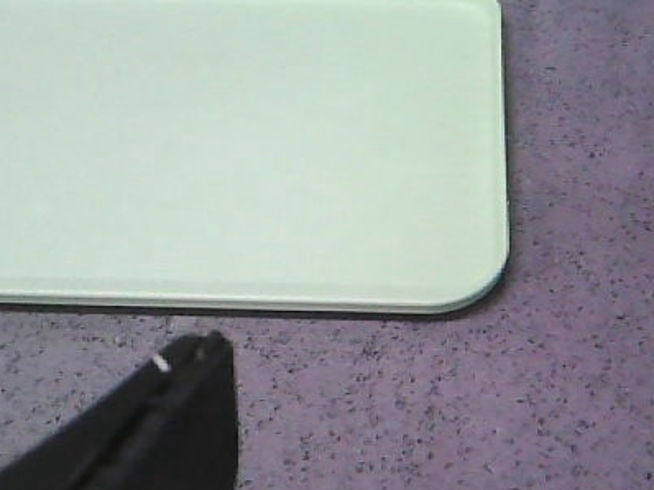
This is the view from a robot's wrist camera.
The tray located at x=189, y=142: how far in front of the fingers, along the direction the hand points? 29.4 centimetres in the pointing direction.
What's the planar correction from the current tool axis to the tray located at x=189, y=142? The gripper should go 13.3 centimetres left and 6.4 centimetres down.
